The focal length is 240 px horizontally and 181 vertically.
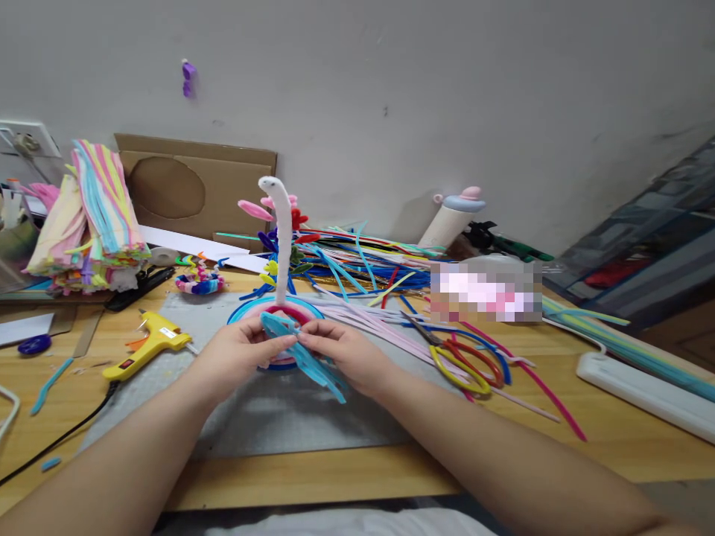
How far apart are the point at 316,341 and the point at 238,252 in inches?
14.56

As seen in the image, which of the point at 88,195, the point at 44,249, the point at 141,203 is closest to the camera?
the point at 44,249

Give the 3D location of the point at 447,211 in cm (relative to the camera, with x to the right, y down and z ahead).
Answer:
(19.5, -17.5, 63.0)

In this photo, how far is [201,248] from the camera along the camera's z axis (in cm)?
46.5

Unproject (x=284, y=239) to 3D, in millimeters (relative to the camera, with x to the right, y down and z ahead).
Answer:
(-91, -47, 280)

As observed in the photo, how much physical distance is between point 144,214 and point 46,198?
0.16 metres

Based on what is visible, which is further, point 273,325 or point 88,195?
point 88,195

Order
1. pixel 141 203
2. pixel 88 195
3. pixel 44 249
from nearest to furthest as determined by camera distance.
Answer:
pixel 44 249
pixel 88 195
pixel 141 203

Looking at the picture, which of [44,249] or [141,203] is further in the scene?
[141,203]

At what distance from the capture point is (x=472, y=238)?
68.9 centimetres

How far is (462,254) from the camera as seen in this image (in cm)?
70.4

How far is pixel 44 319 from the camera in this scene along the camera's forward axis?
0.833ft

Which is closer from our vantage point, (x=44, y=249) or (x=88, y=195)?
(x=44, y=249)

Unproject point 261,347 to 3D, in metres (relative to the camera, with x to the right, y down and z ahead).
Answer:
(-0.096, 0.106, 0.219)

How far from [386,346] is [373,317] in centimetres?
6.3

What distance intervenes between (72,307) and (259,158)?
492 millimetres

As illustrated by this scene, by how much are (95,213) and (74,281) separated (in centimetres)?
14.7

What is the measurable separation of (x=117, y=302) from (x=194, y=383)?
0.30 m

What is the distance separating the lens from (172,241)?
44.1 cm

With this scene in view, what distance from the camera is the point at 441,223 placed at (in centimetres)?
64.5

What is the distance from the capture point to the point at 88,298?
0.30 m

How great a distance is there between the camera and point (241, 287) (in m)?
0.43

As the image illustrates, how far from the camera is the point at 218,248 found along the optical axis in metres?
0.49
